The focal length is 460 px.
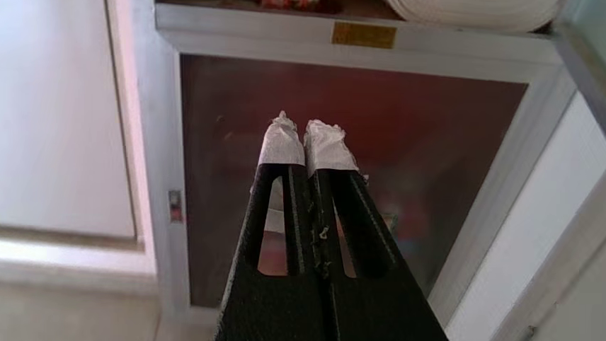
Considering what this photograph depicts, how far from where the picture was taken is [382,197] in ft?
2.909

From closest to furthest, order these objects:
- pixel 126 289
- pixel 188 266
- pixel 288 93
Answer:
pixel 288 93
pixel 188 266
pixel 126 289

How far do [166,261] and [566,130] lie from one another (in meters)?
0.802

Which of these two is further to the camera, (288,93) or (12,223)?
(12,223)

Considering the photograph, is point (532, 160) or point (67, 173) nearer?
point (532, 160)

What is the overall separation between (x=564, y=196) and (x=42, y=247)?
1.285 meters

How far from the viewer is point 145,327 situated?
4.294ft

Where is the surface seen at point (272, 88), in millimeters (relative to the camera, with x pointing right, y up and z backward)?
(-50, 132, -726)

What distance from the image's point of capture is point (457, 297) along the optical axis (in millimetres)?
1084

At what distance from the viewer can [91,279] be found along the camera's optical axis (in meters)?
1.348

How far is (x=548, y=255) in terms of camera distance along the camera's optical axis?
2.572ft

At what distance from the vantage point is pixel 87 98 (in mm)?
983

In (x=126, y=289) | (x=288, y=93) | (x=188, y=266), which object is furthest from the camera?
(x=126, y=289)

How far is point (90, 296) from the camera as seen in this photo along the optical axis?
1349mm

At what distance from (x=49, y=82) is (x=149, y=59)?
0.415 metres

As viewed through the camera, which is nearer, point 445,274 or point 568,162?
point 568,162

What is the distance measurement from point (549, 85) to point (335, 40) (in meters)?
0.334

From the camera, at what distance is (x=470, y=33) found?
667mm

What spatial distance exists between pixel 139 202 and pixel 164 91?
55.7cm

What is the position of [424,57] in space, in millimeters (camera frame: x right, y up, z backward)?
(179, 169, -689)

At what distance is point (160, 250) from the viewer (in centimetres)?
96.8

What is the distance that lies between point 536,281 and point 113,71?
2.975ft

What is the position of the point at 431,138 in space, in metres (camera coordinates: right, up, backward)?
(0.214, 0.055, -0.790)
